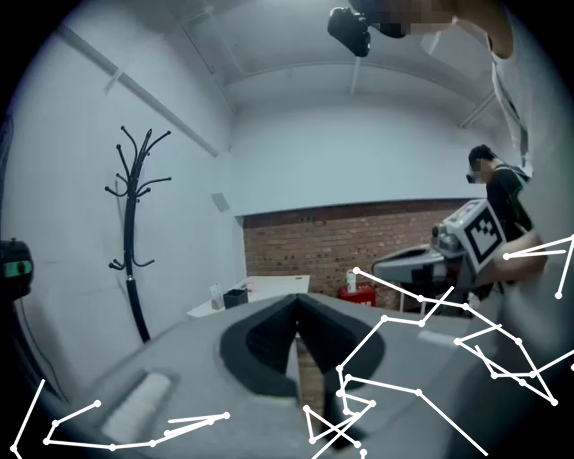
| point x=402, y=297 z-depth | 1.16 m |
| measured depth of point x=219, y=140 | 1.30 m |
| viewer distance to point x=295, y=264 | 1.46 m |
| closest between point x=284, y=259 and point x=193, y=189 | Point x=193, y=189 |
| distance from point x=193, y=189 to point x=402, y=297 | 2.41 m |
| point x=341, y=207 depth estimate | 1.43 m |
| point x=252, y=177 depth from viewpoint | 1.43 m |
